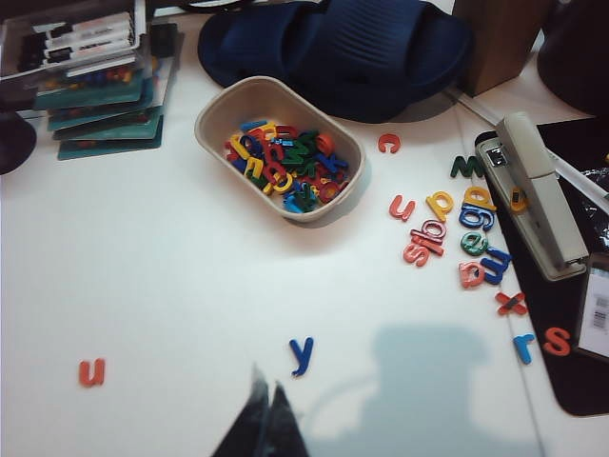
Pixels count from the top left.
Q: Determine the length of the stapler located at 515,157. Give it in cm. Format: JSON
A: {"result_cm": 15.5}
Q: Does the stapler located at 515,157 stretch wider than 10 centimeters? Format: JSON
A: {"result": false}
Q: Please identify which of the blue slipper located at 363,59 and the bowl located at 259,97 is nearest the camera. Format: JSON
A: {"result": "blue slipper"}
